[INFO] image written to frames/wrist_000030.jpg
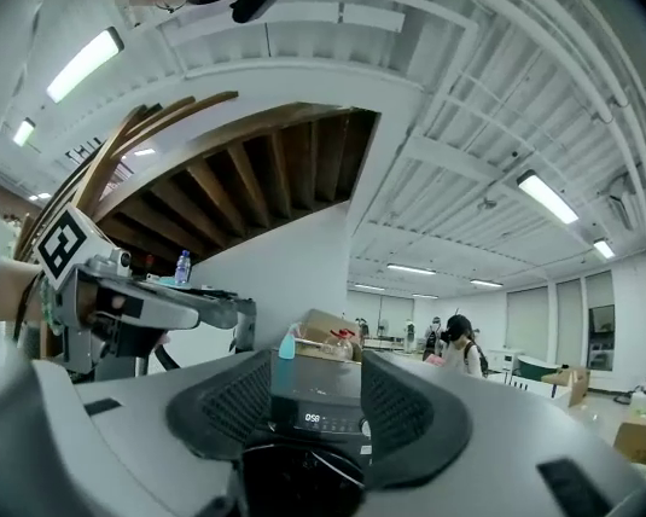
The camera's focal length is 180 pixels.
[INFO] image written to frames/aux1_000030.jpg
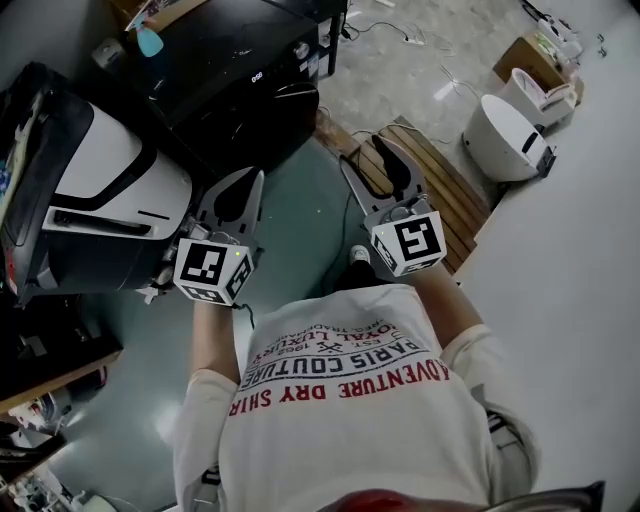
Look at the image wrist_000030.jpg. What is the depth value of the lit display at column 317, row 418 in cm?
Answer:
44 cm
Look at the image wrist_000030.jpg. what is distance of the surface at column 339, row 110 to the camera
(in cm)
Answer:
100 cm
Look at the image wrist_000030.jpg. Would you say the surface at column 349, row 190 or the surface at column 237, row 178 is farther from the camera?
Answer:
The surface at column 349, row 190
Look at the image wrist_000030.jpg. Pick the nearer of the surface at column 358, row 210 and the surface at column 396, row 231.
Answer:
The surface at column 358, row 210
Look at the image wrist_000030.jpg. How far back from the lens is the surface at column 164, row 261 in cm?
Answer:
175 cm
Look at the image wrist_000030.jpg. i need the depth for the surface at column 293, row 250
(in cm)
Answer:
210 cm
